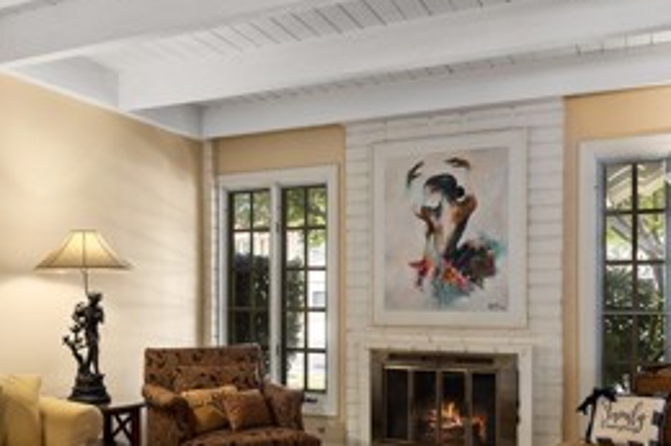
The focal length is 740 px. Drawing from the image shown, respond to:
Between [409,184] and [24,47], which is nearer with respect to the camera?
[24,47]

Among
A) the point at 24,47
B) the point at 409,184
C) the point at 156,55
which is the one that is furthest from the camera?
the point at 409,184

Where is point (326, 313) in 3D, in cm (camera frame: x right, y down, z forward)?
(-10, 72, 581)

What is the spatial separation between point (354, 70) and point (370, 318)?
1882 millimetres

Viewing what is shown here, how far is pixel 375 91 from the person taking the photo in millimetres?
5499

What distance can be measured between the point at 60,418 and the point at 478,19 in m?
3.02

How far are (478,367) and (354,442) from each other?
42.5 inches

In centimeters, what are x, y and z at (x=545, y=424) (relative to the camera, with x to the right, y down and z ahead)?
(136, 136, 509)

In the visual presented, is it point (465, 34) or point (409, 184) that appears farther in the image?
point (409, 184)

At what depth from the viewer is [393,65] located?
14.7 feet

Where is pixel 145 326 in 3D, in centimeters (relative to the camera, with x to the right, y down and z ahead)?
(-141, 77, 530)

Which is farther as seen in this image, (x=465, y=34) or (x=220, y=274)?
(x=220, y=274)

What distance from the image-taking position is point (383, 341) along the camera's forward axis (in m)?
5.43

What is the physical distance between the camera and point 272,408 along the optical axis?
475 centimetres

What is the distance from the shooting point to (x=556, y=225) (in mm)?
5209

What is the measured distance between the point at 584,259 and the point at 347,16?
2252mm

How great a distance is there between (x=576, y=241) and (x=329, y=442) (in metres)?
2.28

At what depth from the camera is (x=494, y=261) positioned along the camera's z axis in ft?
17.4

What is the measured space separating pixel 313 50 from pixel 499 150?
1.53 meters

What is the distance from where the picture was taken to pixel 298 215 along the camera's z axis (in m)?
6.01

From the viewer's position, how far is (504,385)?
5.09m

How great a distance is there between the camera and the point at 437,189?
5.49m

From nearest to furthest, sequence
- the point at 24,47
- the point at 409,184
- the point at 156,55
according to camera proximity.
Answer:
the point at 24,47 → the point at 156,55 → the point at 409,184
